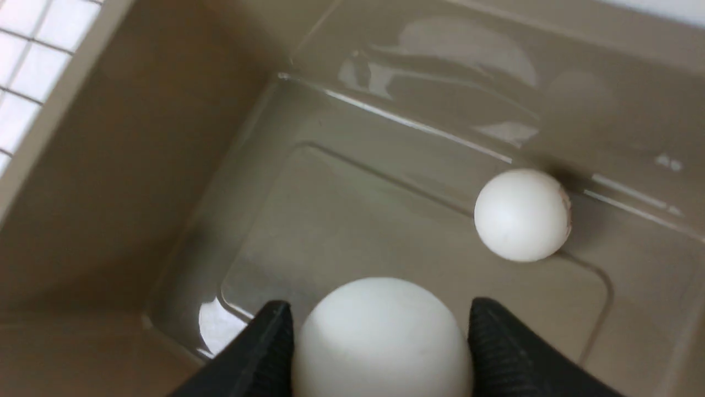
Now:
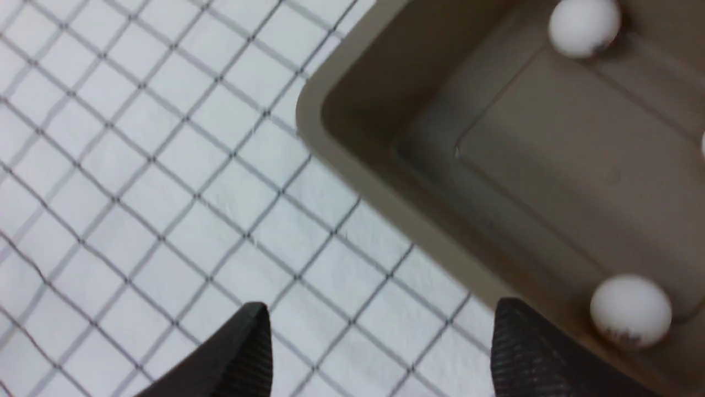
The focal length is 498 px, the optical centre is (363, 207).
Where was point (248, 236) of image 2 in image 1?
out of view
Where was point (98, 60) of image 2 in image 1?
out of view
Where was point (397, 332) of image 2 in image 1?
out of view
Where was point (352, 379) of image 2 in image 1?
out of view
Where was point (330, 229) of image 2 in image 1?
out of view
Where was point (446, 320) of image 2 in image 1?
out of view
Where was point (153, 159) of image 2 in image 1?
out of view
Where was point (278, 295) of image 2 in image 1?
out of view
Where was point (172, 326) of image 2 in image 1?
out of view
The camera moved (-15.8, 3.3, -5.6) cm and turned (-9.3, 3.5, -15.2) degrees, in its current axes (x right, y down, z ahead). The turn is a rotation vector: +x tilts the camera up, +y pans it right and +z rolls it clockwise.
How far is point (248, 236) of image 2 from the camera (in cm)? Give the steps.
Same point in image 1: out of view, so can't triangulate
Depth ≈ 34.3 cm
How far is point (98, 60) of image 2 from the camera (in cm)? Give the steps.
Same point in image 1: out of view, so can't triangulate
Depth ≈ 38.8 cm
